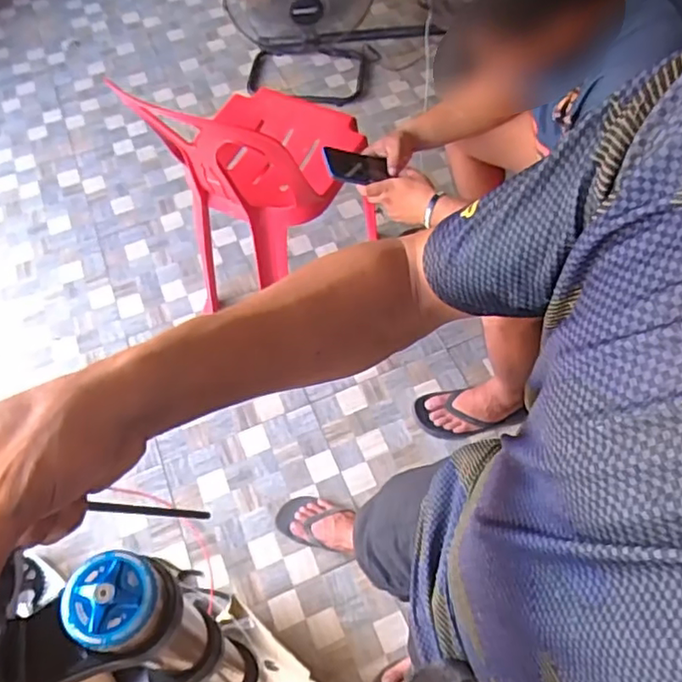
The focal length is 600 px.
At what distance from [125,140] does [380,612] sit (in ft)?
5.653

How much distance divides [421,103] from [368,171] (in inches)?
43.85

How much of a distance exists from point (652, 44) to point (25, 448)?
89.3cm

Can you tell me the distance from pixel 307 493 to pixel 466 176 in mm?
864

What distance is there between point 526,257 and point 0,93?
8.273 feet

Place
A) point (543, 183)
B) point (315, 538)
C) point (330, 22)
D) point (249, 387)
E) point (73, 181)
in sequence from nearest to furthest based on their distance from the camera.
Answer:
point (543, 183) < point (249, 387) < point (315, 538) < point (73, 181) < point (330, 22)

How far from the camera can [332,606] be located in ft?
4.425

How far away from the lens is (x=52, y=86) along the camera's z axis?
2254 mm

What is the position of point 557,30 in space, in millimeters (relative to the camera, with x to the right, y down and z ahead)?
(295, -422, 816)

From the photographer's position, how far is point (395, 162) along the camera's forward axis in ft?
3.985

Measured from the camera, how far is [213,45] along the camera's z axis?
236.4 cm

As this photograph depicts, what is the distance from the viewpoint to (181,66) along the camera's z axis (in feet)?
7.520

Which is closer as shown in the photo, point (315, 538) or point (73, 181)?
point (315, 538)

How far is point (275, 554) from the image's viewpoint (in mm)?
1401

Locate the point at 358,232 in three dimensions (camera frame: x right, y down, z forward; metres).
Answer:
(0.054, -0.339, 1.884)

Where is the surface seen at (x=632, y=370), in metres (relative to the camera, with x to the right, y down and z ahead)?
(0.119, 0.012, 0.248)

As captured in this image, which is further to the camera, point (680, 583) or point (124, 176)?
point (124, 176)

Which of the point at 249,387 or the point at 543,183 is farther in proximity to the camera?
the point at 249,387

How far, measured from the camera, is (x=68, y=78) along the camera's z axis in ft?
7.519

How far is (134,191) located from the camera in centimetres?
200.6

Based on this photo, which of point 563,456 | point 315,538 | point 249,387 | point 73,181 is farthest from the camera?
point 73,181

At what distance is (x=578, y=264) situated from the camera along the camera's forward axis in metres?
0.308

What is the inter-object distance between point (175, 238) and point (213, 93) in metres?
0.654
